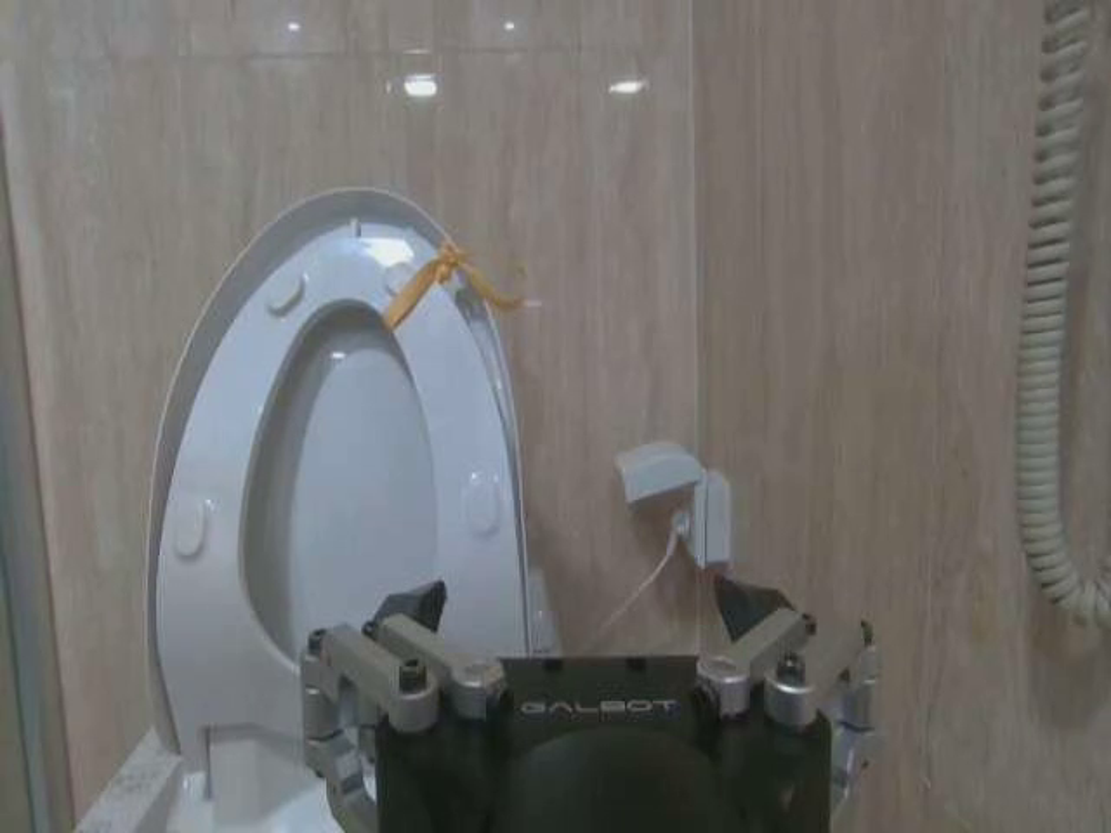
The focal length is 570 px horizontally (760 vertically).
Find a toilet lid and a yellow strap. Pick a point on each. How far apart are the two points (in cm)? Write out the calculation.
Toilet lid: at (337, 460), depth ≈ 62.6 cm
Yellow strap: at (448, 261), depth ≈ 60.4 cm
Difference across the image ≈ 20.6 cm
Depth difference = 62.6 - 60.4 = 2.2 cm
Total distance = √(difference across the image² + depth difference²) = √(20.6² + 2.2²) = 20.7 cm
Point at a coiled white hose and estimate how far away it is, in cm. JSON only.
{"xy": [1085, 597], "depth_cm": 27.4}
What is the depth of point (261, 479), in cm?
58.6
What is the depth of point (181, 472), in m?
0.565
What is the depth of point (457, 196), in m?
0.888
